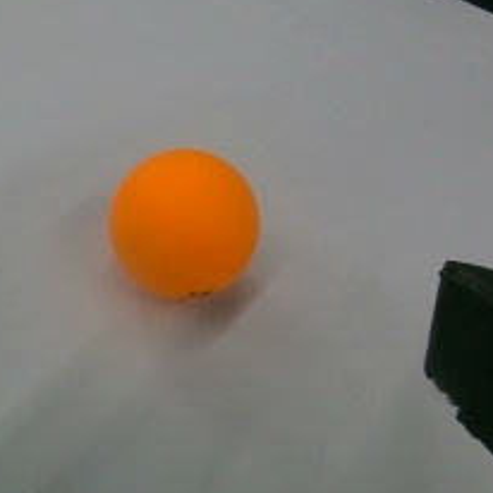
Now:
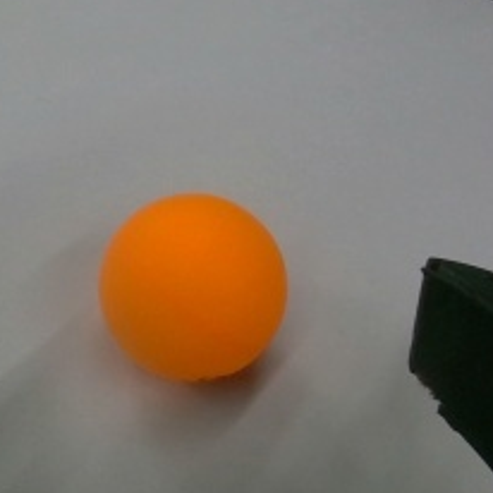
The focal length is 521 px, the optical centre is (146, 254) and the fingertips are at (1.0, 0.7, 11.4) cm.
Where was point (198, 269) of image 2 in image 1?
[188, 206]
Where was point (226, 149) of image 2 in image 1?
[217, 128]
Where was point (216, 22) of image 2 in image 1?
[209, 20]
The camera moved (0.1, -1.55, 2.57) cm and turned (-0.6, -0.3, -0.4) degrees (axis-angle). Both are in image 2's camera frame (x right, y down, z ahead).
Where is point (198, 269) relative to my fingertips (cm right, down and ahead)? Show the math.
Match in image 1: (188, 206)
Lens distortion: small
Corrected for the turn = (188, 206) rotated by (0.6, 0.3, 0.4) degrees = (191, 201)
Parallax in y = 201 − 269 = -68 px
Pixels from centre = 201 − 254 = -53 px
Depth = (focal length × move down − pixels from centre × move ahead) ÷ parallax = (521 × (-1.55) − (-53) × 2.57) ÷ (-68) = (-807.55 − (-136.21)) ÷ (-68) = -671.34 ÷ (-68) = 9.9 cm
Right of the camera = (x − centre x) × depth ÷ focal length = (198 − 146) × 9.9 ÷ 521 = 1.0 cm
Down from the camera = (y − centre y) × depth ÷ focal length = (269 − 254) × 9.9 ÷ 521 = 0.3 cm
Offset = (right, down, depth) − fingertips = (1.0, 0.3, 9.9) − (1.0, 0.7, 11.4) = (0.0, -0.4, -1.5) cm
Between the fingers? yes
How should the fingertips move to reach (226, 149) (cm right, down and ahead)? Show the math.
Match in image 1: (217, 128)
Lens distortion: small
Corrected for the turn = (217, 128) rotated by (0.6, 0.3, 0.4) degrees = (221, 123)
Parallax in y = 123 − 149 = -26 px
Pixels from centre = 123 − 254 = -131 px
Depth = (focal length × move down − pixels from centre × move ahead) ÷ parallax = (521 × (-1.55) − (-131) × 2.57) ÷ (-26) = (-807.55 − (-336.67)) ÷ (-26) = -470.88 ÷ (-26) = 18.1 cm
Right of the camera = (x − centre x) × depth ÷ focal length = (226 − 146) × 18.1 ÷ 521 = 2.8 cm
Down from the camera = (y − centre y) × depth ÷ focal length = (149 − 254) × 18.1 ÷ 521 = -3.6 cm
Offset = (right, down, depth) − fingertips = (2.8, -3.6, 18.1) − (1.0, 0.7, 11.4) = (1.8, -4.3, 6.7) cm
Between the fingers? no
